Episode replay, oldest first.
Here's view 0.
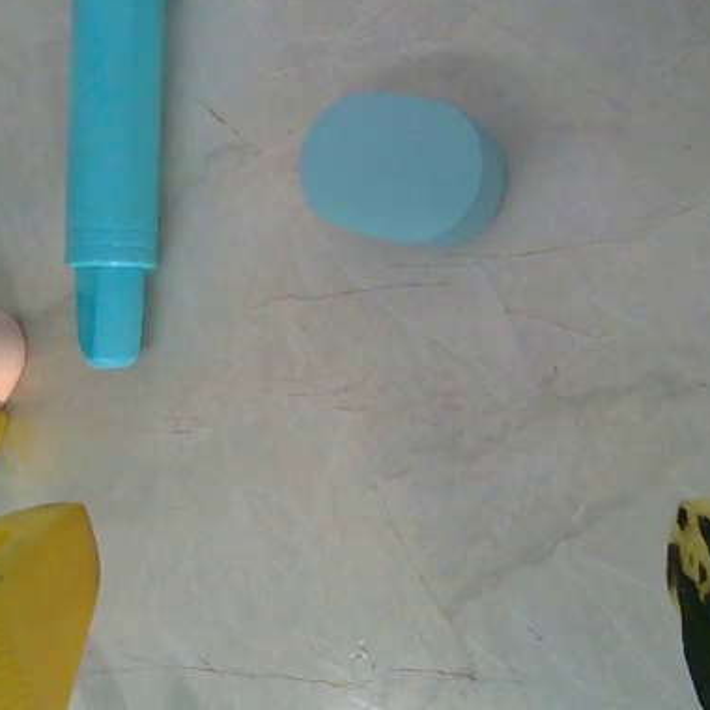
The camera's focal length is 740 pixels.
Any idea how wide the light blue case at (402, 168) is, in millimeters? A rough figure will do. 41
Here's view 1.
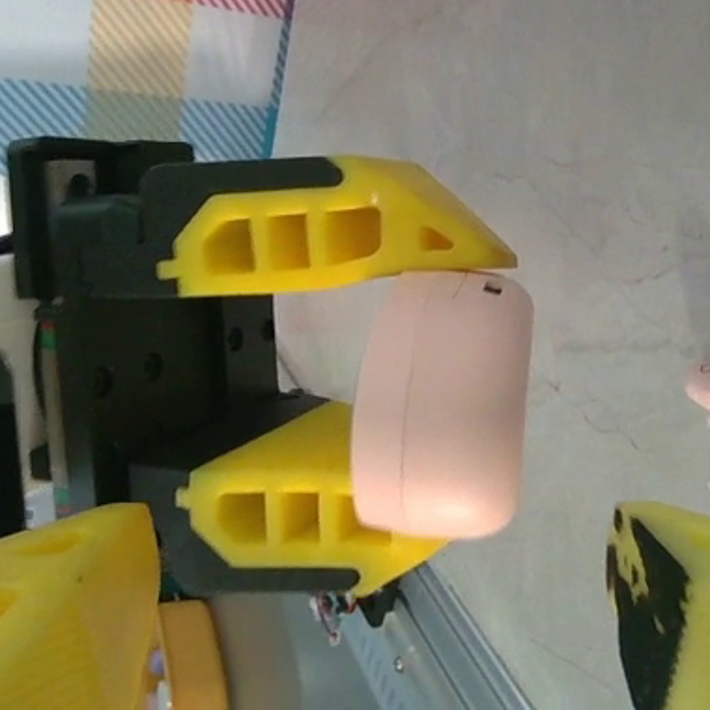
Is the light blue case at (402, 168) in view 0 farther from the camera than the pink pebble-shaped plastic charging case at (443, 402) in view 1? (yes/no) Yes
